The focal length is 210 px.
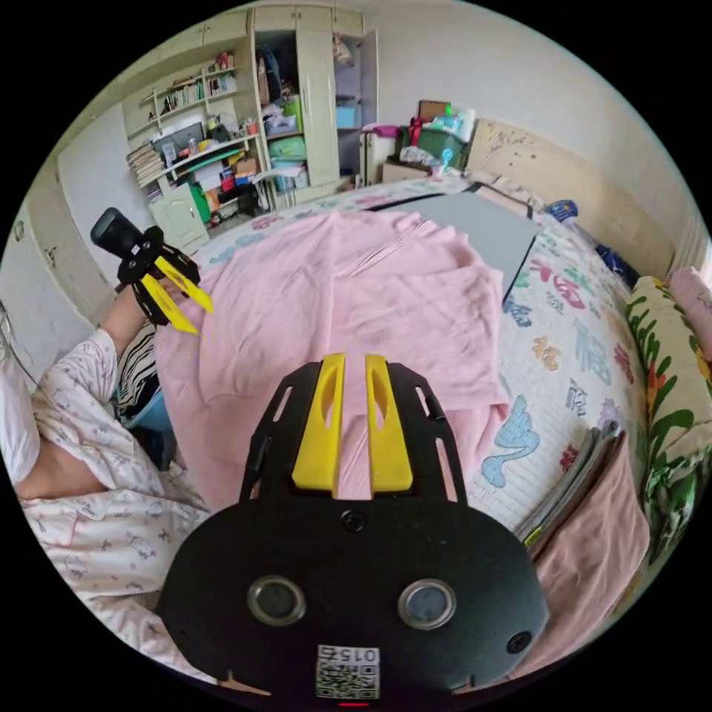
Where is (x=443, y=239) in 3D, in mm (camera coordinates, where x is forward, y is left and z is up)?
(508, -245, 350)

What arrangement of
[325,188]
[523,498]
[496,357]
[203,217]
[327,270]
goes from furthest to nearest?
[325,188] > [203,217] > [327,270] > [496,357] > [523,498]

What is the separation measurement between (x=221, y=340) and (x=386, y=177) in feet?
7.730

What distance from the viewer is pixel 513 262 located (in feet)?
1.632

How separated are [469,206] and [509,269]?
62.9 centimetres

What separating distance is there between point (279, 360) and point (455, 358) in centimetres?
26.2

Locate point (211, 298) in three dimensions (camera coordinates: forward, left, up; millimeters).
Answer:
(355, 297, 130)

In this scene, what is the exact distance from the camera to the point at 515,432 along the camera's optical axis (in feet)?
0.864

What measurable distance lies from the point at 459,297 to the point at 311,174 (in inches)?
118.81

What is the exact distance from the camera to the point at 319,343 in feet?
1.015

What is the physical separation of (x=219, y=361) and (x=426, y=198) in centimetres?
111.5

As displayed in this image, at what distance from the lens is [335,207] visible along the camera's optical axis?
74.8 cm

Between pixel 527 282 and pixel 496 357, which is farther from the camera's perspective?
pixel 527 282

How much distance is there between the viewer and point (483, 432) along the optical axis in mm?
256

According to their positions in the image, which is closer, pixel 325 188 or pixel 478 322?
pixel 478 322

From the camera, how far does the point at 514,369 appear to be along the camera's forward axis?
32.0cm

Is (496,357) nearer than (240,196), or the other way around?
(496,357)

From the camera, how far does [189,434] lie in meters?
0.252

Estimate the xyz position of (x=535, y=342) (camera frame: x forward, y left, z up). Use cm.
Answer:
(34.9, -37.7, 4.3)

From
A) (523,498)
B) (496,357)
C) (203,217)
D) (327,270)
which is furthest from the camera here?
(203,217)

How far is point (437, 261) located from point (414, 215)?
25.4 centimetres

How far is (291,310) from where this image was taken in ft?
1.134

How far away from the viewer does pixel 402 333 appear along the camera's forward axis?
322 mm
